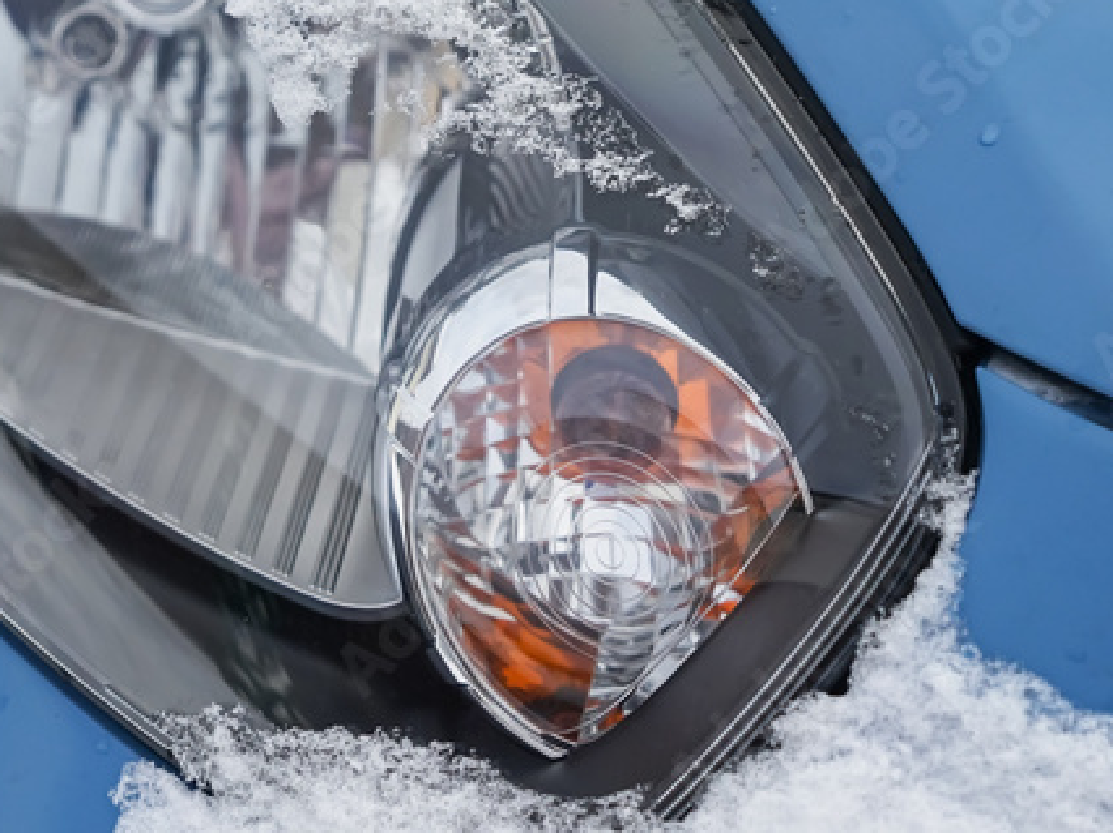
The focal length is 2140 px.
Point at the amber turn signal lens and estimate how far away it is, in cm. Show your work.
Location: (591, 518)
Edge pixels: (502, 716), (670, 335)
Apparent size = √((670 − 502)² + (716 − 335)²) = 416 px
Actual size ≈ 10.5 cm
Distance from the camera = focal length × actual size / apparent size = 2140 × 10.5 / 416 = 54.0 cm
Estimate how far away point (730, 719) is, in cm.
54.4
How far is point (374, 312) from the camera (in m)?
0.56
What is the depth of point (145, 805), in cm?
54.3
